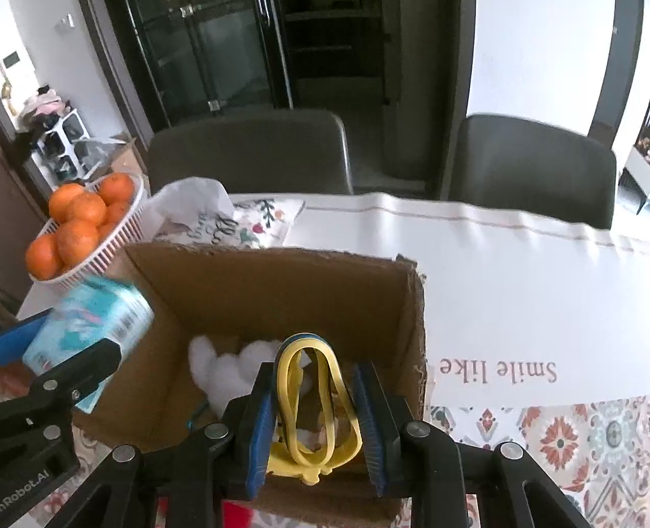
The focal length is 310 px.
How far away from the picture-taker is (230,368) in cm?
24.9

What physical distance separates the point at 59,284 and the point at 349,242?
1.403 ft

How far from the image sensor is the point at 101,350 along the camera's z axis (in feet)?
0.372

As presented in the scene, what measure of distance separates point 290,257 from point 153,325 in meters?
0.171

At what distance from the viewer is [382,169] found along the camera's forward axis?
1.670m

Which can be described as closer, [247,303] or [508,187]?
[247,303]

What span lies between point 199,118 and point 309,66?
1.722m

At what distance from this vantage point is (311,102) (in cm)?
239.0

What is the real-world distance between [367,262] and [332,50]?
117.50 inches

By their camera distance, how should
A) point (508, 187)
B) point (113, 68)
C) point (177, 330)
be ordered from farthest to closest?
point (113, 68) > point (508, 187) > point (177, 330)

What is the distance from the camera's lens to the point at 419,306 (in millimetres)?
167

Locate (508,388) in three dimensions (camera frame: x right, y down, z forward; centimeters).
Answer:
(19.0, 12.3, 26.5)

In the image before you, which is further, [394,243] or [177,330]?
[394,243]

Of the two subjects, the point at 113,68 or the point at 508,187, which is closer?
the point at 508,187

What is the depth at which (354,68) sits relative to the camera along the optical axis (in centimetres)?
252.2

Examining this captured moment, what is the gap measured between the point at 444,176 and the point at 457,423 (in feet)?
4.109

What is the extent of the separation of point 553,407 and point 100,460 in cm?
50.9

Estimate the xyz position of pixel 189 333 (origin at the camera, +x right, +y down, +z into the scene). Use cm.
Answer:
(-15.2, 7.7, 32.3)

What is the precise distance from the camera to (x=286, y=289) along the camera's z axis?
22.2 centimetres

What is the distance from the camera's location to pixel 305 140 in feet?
1.451

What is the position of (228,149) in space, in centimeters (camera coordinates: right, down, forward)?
(-15.3, -18.7, 47.0)

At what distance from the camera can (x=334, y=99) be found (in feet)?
7.910

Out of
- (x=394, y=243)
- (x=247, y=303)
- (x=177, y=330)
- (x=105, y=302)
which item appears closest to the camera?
(x=105, y=302)
